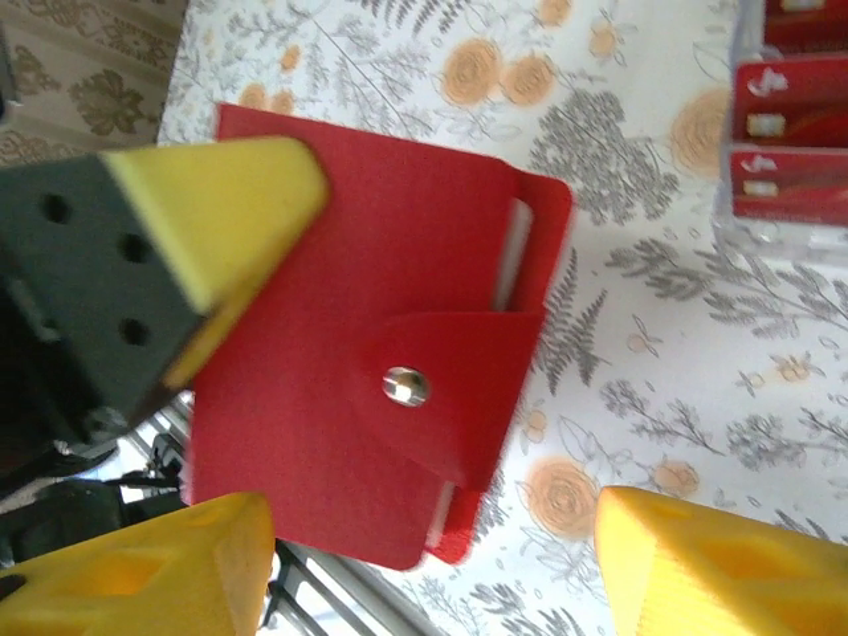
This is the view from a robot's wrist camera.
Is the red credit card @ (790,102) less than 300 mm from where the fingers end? Yep
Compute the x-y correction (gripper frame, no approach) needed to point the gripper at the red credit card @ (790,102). 123 mm right, 64 mm up
